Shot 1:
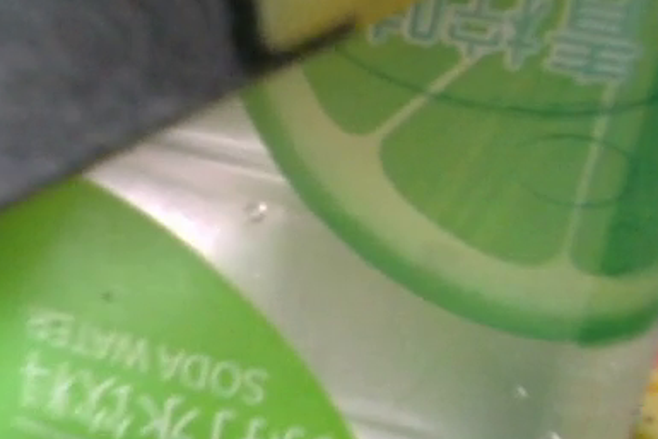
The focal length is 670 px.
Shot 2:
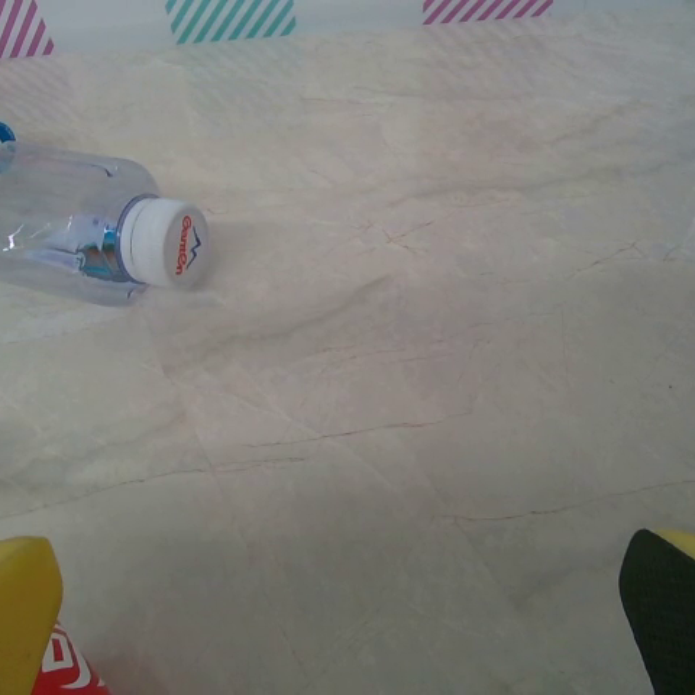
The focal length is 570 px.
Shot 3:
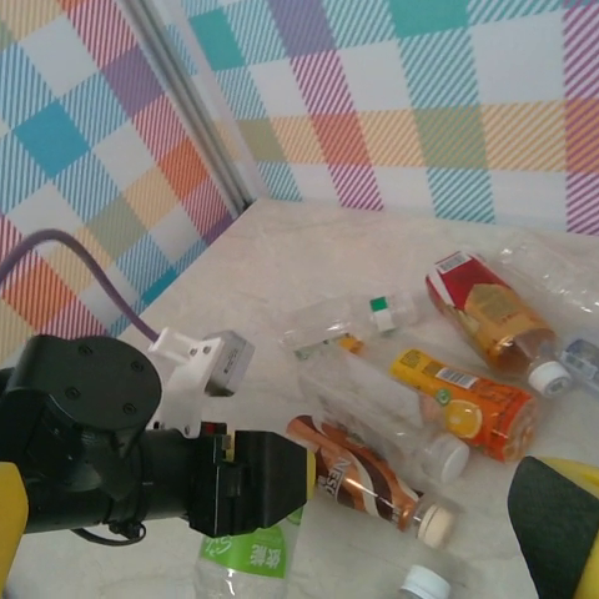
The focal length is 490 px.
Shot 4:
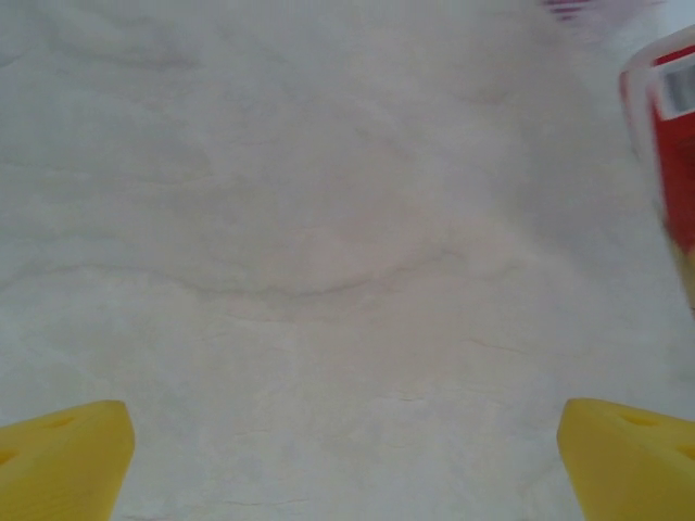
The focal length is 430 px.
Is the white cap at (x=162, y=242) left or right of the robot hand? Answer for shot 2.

Left

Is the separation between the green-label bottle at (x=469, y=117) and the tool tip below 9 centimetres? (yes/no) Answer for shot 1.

Yes

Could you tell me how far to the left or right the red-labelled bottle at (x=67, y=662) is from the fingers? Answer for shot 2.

6.3 centimetres to the left

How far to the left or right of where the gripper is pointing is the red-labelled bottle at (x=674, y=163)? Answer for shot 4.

12.4 centimetres to the right

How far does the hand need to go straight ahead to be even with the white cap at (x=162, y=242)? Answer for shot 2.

12.3 centimetres

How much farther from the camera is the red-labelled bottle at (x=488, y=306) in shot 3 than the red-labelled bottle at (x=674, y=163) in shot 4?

32.2 centimetres

